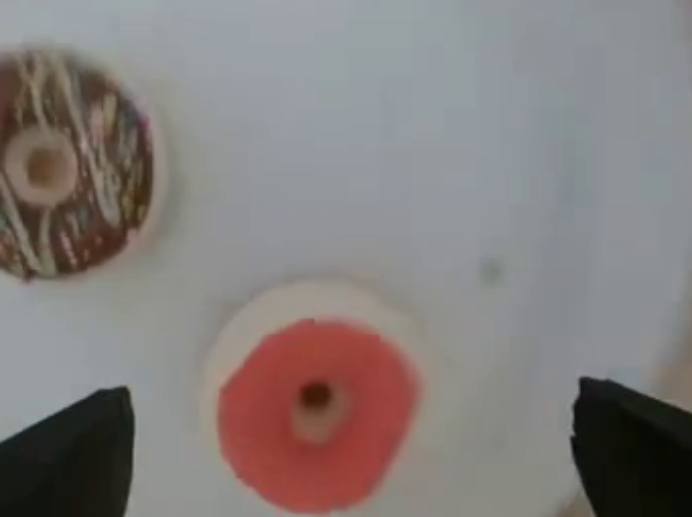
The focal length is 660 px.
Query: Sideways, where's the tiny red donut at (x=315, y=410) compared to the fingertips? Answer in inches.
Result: 0.2 inches to the left.
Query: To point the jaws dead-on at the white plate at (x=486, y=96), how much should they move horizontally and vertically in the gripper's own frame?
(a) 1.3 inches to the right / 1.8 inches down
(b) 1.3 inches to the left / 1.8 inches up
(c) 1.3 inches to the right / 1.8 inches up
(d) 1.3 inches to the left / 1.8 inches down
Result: (c) 1.3 inches to the right / 1.8 inches up
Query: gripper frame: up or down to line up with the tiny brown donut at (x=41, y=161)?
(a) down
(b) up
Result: (b) up
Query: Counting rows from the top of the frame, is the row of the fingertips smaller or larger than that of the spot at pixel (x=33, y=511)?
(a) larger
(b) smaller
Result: (b) smaller
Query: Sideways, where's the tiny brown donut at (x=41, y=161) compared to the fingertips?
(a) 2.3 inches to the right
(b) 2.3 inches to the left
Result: (b) 2.3 inches to the left
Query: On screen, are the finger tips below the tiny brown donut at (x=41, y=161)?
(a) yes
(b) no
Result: (a) yes
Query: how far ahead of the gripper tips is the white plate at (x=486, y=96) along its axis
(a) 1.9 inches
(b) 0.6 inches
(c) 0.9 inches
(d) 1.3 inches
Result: (a) 1.9 inches
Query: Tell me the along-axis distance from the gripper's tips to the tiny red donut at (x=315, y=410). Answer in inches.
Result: 0.7 inches.
